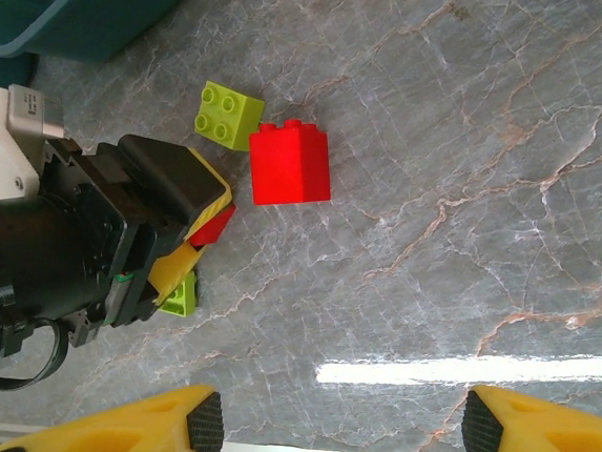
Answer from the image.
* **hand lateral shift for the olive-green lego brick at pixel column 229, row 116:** 2.6 inches left
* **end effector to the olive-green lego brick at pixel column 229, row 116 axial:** 7.1 inches
